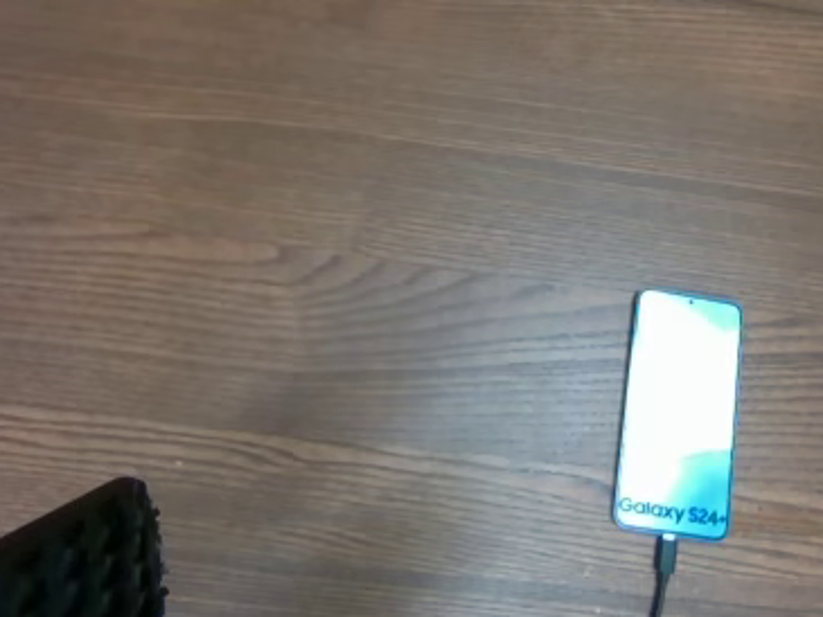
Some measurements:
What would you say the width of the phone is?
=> 7.5 centimeters
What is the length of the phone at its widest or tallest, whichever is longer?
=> 15.7 centimeters
